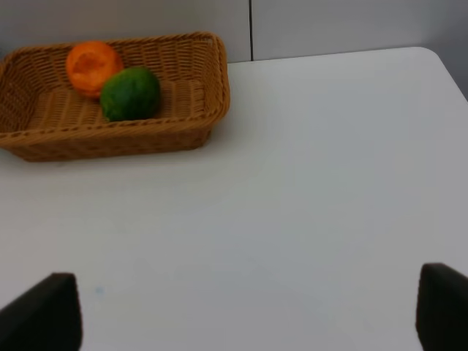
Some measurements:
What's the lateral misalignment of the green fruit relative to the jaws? left by 12.5 centimetres
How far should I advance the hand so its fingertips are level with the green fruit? 42.6 centimetres
